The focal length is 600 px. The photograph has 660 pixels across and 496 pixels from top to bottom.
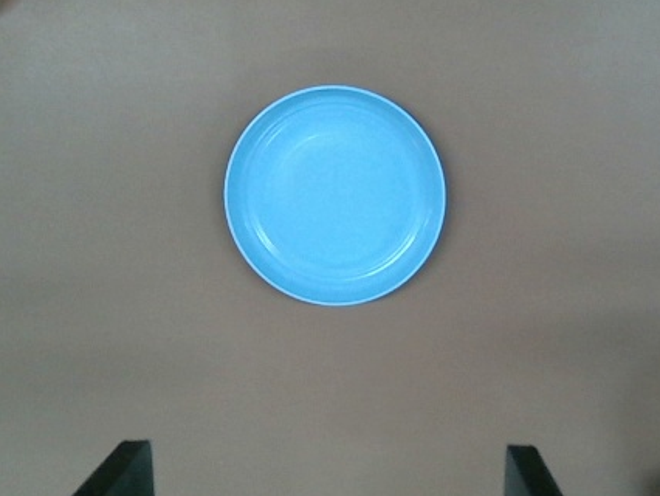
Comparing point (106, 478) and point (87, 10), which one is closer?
point (106, 478)

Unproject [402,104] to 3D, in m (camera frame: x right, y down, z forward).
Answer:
(0.066, -0.131, 0.543)

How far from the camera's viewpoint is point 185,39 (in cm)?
54.9

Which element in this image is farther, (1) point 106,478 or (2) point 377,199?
(2) point 377,199

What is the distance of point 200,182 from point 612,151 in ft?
1.26

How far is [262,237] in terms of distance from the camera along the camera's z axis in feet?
1.87

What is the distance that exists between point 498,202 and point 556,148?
0.239 ft

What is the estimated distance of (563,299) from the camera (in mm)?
567

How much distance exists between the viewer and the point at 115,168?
0.58m

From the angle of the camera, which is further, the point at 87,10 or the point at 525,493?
the point at 87,10

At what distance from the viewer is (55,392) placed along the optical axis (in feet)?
2.09

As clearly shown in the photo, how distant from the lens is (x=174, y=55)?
55.3cm

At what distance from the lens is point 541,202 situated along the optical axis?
1.802ft

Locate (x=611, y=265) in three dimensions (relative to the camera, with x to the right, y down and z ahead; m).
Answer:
(0.270, 0.017, 0.555)

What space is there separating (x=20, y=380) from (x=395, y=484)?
40.2 cm

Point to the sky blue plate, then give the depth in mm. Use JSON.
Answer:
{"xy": [335, 192], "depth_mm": 559}

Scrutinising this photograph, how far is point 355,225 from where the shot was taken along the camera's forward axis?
563 millimetres

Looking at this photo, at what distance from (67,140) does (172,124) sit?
10.2 cm
